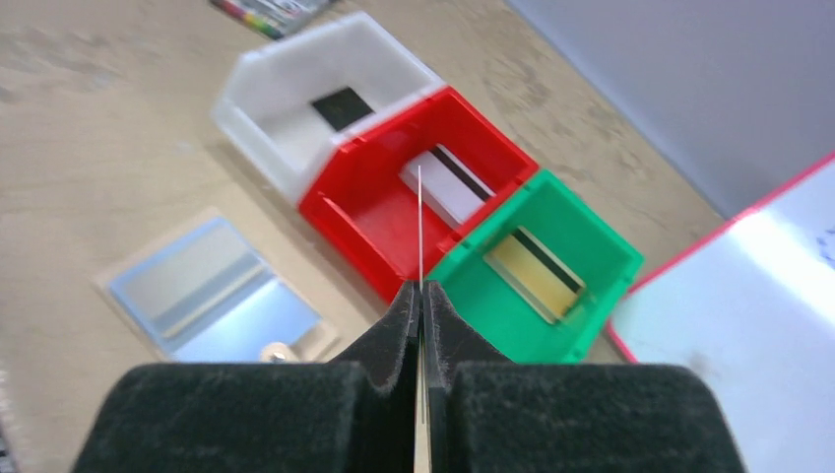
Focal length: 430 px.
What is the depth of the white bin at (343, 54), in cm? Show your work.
Actual size ≈ 18.4 cm
Opposite edges: (241, 152), (389, 33)
Size in pixels = √((389 - 241)² + (152 - 33)²) = 190 px
Distance = focal length × actual size / size in pixels = 430 × 18.4 / 190 = 41.6 cm
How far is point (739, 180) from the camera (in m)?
0.55
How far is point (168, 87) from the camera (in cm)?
41.6
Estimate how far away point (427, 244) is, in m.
0.41
